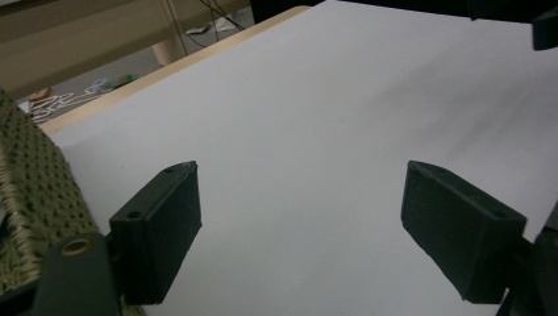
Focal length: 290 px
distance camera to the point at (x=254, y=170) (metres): 0.289
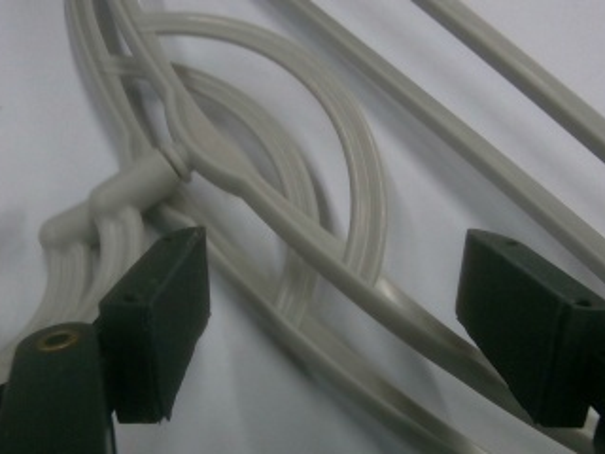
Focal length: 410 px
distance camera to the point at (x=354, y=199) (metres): 0.134
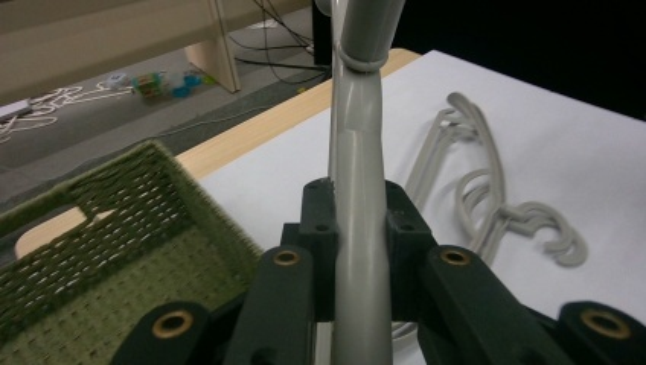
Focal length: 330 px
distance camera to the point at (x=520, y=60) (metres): 0.987
